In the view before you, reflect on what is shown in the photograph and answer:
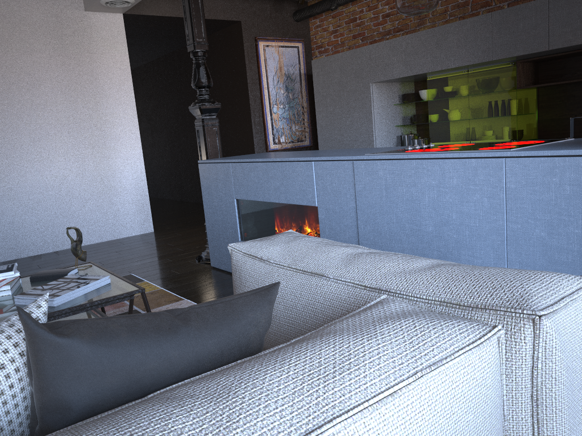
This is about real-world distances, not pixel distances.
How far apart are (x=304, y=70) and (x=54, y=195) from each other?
143 inches

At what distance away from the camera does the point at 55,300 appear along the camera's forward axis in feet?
6.39

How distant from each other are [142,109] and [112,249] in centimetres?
500

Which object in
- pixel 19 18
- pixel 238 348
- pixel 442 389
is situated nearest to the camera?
pixel 442 389

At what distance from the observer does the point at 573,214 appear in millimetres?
1691

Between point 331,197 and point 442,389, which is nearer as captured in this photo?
point 442,389

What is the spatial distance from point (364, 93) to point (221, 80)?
2383mm

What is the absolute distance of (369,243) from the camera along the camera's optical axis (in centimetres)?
249

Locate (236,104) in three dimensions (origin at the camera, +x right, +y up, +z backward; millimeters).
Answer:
(-727, 1571, -6755)

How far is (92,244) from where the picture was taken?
5428 millimetres

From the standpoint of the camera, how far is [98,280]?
2158mm

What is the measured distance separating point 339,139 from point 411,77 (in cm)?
113

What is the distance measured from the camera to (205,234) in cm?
540

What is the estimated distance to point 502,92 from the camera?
14.9 ft

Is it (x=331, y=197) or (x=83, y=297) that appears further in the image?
(x=331, y=197)

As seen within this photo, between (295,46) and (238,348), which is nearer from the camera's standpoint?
(238,348)

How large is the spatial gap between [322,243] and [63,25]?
4.82 m

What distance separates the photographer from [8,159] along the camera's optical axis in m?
4.91

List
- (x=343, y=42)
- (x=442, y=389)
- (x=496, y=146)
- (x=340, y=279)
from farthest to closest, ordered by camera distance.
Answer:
1. (x=343, y=42)
2. (x=496, y=146)
3. (x=340, y=279)
4. (x=442, y=389)

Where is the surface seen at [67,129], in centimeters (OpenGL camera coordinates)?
(-231, 95, -521)

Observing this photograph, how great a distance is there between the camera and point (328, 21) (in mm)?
6664

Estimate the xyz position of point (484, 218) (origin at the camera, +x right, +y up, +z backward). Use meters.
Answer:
(0.75, 0.01, -1.96)

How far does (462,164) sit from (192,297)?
6.41 feet
